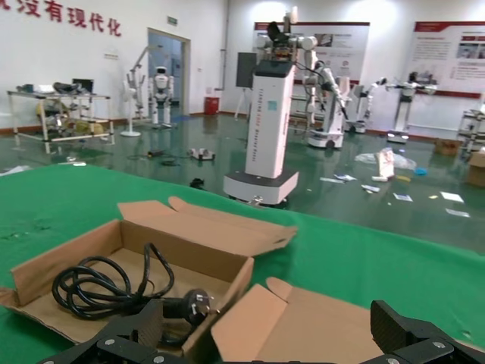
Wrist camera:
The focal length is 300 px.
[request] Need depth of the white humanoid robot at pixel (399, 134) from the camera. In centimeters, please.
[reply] 605.3 cm
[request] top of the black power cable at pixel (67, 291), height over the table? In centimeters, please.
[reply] 4.0 cm
